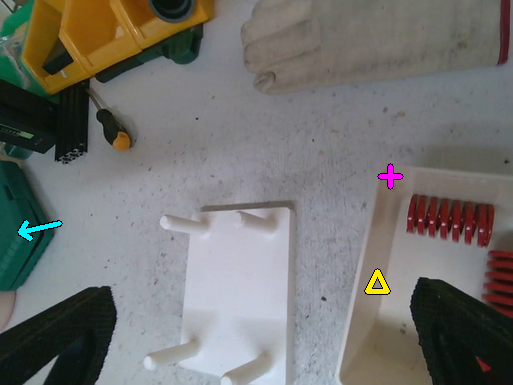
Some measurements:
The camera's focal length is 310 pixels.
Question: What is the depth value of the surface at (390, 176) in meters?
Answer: 0.210 metres

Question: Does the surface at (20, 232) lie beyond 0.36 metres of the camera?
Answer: Yep

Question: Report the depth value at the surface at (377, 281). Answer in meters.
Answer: 0.233 metres

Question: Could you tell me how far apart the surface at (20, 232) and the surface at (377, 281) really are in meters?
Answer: 0.496 metres

